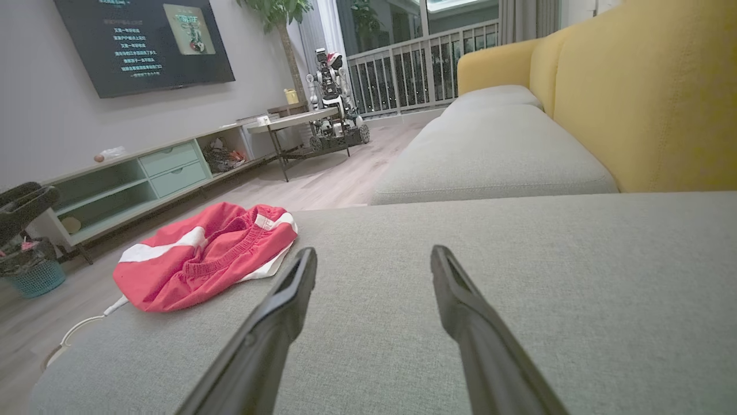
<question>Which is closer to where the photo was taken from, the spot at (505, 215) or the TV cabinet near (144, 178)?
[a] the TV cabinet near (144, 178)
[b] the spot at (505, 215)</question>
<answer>[b]</answer>
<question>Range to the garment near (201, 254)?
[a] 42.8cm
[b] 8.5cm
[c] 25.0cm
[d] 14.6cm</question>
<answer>[a]</answer>
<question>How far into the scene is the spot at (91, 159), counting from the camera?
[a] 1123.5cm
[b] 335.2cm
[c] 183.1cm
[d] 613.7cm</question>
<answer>[c]</answer>
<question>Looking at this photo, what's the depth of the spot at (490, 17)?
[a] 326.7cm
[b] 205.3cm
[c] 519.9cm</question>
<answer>[a]</answer>
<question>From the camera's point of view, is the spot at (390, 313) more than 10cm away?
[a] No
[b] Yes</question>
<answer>[b]</answer>
